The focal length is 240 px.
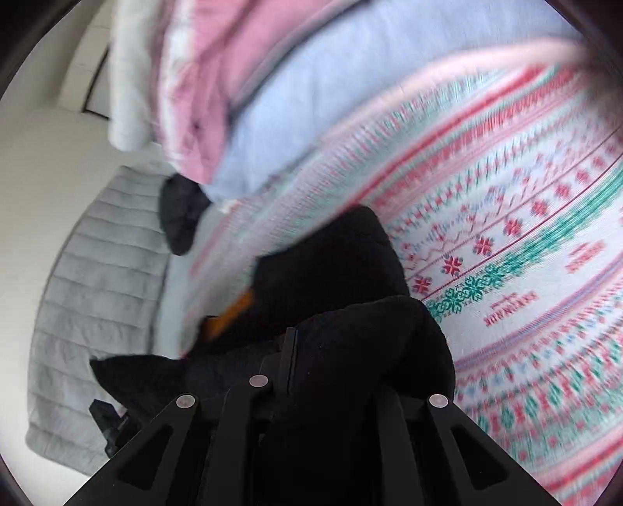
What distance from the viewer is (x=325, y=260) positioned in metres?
0.218

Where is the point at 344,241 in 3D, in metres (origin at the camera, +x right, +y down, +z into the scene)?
(0.028, -0.024, 0.210)

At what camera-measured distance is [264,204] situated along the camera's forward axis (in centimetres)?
41.8

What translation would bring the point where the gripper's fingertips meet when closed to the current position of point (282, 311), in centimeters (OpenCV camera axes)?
(-3.2, 0.6, 11.0)

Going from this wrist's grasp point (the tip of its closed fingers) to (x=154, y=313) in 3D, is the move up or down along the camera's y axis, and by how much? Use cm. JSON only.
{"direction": "down", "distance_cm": 14.9}

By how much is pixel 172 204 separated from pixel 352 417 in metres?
0.867

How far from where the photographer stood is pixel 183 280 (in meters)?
0.690

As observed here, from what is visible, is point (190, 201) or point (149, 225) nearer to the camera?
point (190, 201)

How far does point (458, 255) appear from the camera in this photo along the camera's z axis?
0.157m

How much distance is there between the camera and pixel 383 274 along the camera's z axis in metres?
0.172

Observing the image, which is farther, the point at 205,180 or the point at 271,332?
the point at 205,180

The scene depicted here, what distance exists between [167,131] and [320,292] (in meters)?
0.357

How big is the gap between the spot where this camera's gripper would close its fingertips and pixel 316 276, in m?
0.096

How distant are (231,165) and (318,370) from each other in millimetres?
382

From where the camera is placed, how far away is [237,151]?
1.130 ft

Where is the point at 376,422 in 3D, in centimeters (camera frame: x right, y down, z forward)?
(2.0, 4.7, 6.1)

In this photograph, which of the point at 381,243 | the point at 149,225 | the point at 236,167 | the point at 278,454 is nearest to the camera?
the point at 278,454

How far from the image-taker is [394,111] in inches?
9.37

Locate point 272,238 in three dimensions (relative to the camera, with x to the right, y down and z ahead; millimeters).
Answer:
(-61, -47, 361)

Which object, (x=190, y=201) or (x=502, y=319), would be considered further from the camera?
(x=190, y=201)

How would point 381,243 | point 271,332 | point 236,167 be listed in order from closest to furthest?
point 381,243, point 271,332, point 236,167

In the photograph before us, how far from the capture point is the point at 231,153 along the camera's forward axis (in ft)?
1.131

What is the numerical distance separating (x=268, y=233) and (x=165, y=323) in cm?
62.7

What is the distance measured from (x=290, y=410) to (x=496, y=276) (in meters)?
0.154

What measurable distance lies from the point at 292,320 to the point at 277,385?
14.4 cm

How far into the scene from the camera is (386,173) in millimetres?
230

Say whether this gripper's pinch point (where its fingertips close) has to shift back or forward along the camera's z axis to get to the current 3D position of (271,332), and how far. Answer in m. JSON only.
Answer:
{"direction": "forward", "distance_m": 0.114}
